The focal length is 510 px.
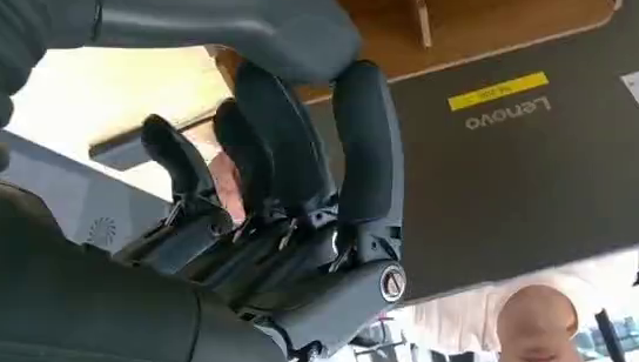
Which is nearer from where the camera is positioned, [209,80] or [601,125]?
[601,125]

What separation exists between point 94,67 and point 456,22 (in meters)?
0.30

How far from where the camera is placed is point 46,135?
497 mm

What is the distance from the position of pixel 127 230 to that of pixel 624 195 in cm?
138.3

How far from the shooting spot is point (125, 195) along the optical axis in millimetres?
1523

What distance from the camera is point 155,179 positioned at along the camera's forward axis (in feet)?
2.11

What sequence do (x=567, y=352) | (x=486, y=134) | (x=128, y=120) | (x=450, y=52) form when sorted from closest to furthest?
(x=450, y=52), (x=486, y=134), (x=128, y=120), (x=567, y=352)

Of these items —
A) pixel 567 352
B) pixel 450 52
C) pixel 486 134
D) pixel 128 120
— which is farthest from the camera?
pixel 567 352

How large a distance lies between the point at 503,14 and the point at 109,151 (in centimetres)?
41.2

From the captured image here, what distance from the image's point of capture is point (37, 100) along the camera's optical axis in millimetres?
446

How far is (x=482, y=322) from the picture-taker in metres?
0.87

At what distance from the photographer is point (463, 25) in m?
0.25

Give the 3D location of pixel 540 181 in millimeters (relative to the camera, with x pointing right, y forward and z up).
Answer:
(145, 322, 0)

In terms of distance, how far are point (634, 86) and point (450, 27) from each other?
0.17 meters

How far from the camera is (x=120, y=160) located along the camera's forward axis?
546 mm

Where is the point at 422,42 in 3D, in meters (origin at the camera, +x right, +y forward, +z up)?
(0.052, 0.252, 0.069)

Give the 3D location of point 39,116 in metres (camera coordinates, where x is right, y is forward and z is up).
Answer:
(-0.247, 0.467, 0.057)

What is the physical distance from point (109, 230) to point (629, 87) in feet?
4.65

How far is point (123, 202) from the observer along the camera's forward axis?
1.51m

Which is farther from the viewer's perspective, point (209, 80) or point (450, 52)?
point (209, 80)

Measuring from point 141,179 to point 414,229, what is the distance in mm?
404

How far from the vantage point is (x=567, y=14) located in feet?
0.80
